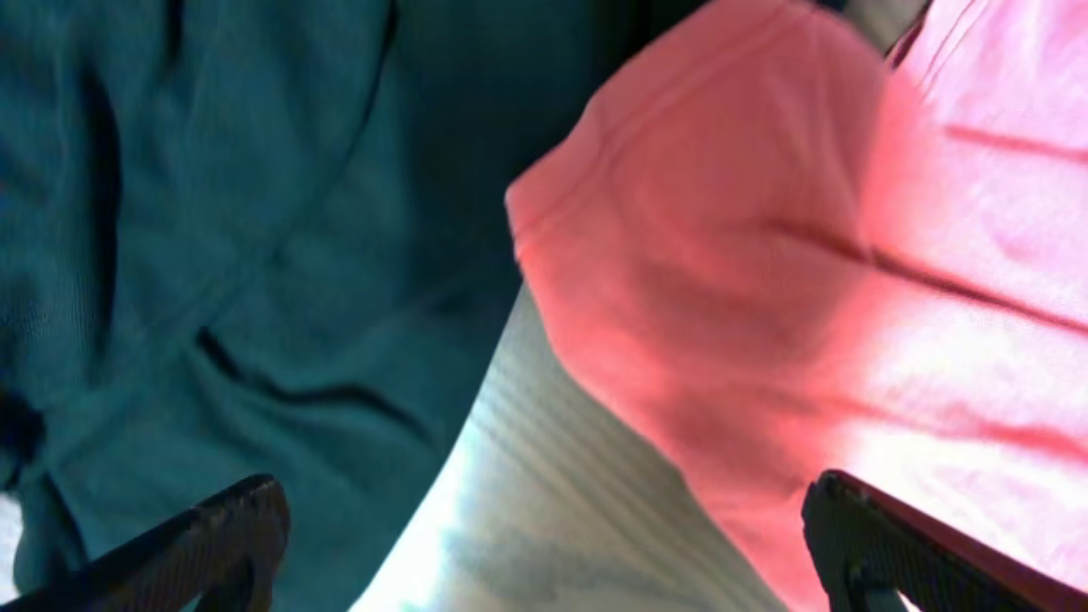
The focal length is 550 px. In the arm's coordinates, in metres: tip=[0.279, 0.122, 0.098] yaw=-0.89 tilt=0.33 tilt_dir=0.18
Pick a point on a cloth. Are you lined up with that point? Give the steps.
Cloth: at (799, 218)
Going straight down, the gripper lands at: (498, 351)
Error right in the picture ≈ 0.111 m
Error up in the picture ≈ 0.048 m
Picture right, in the arm's axes = (cos(yaw), sin(yaw)) = (cos(-0.89), sin(-0.89)) = (0.629, -0.777)
Picture up, in the arm's axes = (-sin(yaw), cos(yaw)) = (0.777, 0.629)
Move = error right × picture right + error up × picture up = 0.111 × (0.629, -0.777) + 0.048 × (0.777, 0.629) = (0.107, -0.056) m
Goal = tip + move = (0.279, 0.122) + (0.107, -0.056) = (0.386, 0.066) m
Distance to move = √(0.107² + (-0.056)²) = 0.121 m
Lined up (within 0.02 m)? 0.121 ≥ 0.02, so no
